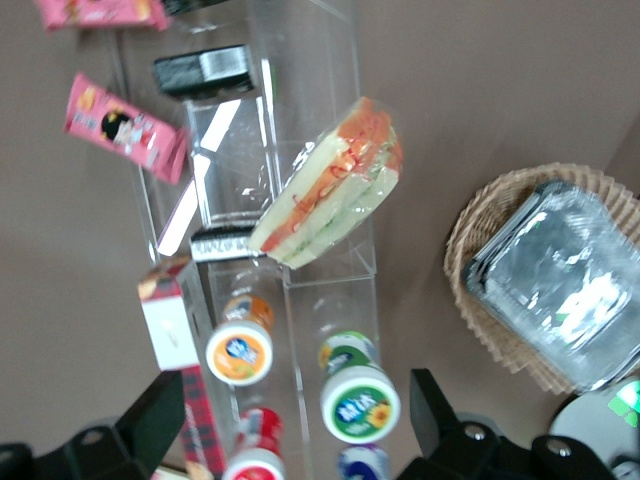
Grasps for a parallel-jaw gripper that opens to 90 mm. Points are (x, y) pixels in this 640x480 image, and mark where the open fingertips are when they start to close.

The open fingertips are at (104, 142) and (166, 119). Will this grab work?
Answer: No

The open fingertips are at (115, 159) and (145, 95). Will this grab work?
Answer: Yes

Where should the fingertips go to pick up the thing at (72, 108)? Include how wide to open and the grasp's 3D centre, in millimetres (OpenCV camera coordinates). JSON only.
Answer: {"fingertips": [[122, 160], [148, 99]], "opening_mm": 70, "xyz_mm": [-200, -116, 405]}

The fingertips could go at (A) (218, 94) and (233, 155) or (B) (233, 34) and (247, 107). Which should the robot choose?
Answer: B

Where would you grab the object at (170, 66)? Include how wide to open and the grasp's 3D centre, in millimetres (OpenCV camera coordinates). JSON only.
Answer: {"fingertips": [[204, 44], [219, 108]], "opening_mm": 52, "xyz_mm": [-96, -140, 328]}

